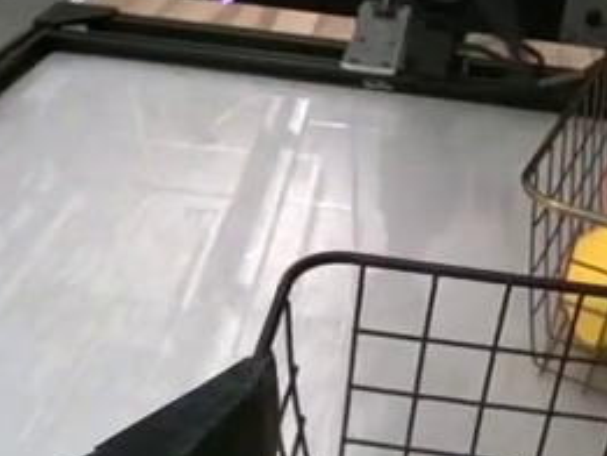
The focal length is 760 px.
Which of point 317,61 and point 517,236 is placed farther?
point 317,61

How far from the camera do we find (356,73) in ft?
2.318

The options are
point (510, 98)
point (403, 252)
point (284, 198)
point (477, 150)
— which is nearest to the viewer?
point (403, 252)

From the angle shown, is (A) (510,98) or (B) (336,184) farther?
(A) (510,98)

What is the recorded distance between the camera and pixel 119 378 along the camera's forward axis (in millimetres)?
408

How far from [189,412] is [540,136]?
24.00 inches

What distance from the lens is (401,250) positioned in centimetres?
50.3

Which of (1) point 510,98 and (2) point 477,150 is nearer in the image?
(2) point 477,150

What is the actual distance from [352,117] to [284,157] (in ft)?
0.291

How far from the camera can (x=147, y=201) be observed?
54.4cm

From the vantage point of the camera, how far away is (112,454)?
7.6 cm

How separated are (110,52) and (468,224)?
1.299ft

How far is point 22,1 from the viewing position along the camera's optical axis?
3073 mm

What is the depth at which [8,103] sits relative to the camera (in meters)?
0.654

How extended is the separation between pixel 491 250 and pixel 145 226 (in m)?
0.234

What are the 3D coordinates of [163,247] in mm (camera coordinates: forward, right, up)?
(501, -88, -13)

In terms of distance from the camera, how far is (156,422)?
0.084m

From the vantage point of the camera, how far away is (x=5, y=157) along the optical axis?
23.06 inches

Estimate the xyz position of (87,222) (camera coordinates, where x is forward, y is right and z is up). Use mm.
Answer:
(523, -142, 3)

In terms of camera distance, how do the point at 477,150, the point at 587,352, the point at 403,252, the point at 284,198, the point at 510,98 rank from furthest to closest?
the point at 510,98
the point at 477,150
the point at 284,198
the point at 403,252
the point at 587,352

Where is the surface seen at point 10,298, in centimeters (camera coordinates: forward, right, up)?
(45.7, -16.8, -4.2)

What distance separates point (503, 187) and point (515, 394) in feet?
0.714

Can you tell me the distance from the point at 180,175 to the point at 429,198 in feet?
0.606
